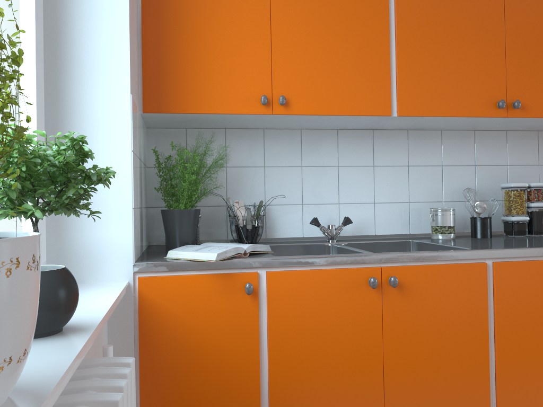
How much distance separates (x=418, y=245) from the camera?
2156 millimetres

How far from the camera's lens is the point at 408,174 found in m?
2.40

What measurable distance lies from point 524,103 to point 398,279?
1.09 metres

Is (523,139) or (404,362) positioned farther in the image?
(523,139)

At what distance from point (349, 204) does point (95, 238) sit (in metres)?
1.29

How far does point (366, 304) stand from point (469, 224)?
110cm

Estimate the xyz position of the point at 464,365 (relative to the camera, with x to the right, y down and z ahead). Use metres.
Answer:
(0.75, 0.61, 1.71)

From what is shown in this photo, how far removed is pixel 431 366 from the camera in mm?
1685

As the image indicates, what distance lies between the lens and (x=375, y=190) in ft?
7.77

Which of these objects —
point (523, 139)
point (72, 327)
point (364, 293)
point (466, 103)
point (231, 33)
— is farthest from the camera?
point (523, 139)

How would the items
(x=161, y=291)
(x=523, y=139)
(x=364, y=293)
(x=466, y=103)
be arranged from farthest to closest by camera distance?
(x=523, y=139)
(x=466, y=103)
(x=364, y=293)
(x=161, y=291)

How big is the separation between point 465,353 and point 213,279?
3.15 feet

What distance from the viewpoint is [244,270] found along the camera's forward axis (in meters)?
1.59

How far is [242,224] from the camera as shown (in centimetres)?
207

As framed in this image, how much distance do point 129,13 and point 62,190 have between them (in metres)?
0.84

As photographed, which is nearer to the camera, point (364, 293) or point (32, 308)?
point (32, 308)

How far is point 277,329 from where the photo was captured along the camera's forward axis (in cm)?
160

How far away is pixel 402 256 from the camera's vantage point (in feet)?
5.49

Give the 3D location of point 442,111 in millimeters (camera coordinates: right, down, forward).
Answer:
(805, -378, 2045)

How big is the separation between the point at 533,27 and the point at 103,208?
2.01 m

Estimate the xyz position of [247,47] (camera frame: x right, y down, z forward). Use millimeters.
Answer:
(-39, -614, 1911)

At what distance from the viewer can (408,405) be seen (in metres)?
1.67

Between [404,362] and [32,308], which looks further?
[404,362]
